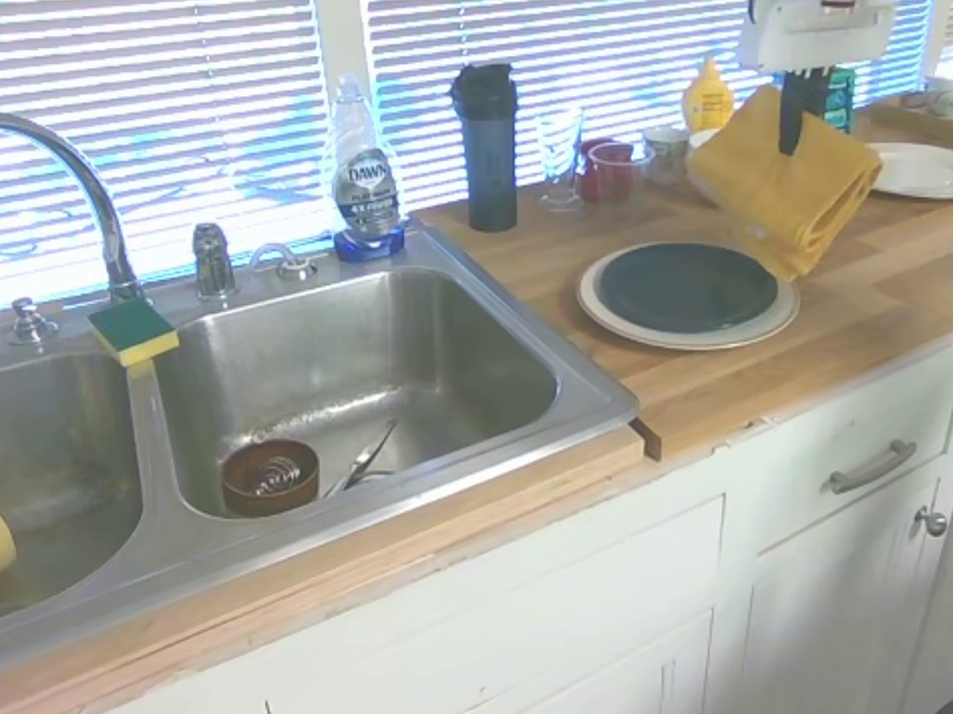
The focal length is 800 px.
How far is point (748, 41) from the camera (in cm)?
79.6
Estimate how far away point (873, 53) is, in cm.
87.0
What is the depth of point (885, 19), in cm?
85.6
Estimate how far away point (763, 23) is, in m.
0.779
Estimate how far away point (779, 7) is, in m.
0.774
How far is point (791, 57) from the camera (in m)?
0.810
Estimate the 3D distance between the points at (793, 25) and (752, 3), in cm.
5.2
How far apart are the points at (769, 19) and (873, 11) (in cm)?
15.3
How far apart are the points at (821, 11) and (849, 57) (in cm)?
7.7
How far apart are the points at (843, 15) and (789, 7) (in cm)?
8.5
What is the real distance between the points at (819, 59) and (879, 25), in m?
0.088
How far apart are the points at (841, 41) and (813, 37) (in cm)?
4.4
